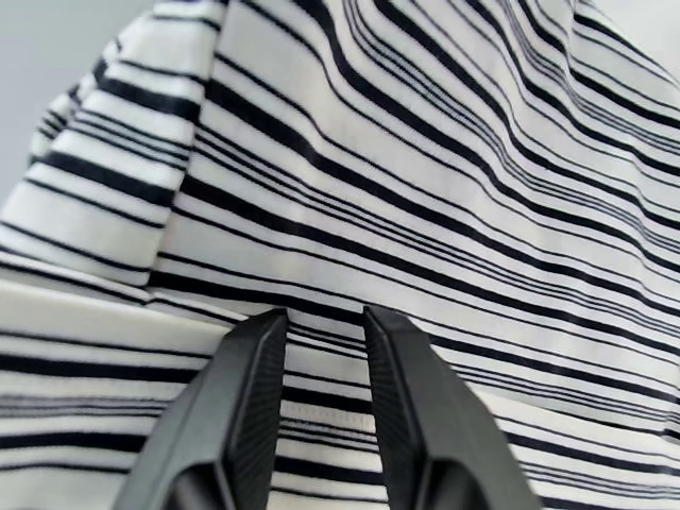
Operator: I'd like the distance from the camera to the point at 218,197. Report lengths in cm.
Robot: Roughly 8.8 cm from the viewpoint.
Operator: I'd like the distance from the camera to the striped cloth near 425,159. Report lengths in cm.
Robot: That's 11.7 cm.
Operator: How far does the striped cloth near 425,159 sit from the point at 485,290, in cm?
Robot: About 5.8 cm, straight-line.
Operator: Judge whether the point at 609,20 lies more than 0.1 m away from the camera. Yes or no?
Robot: Yes.
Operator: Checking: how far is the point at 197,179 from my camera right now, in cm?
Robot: Approximately 8.6 cm.
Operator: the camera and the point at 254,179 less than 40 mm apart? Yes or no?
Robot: No.
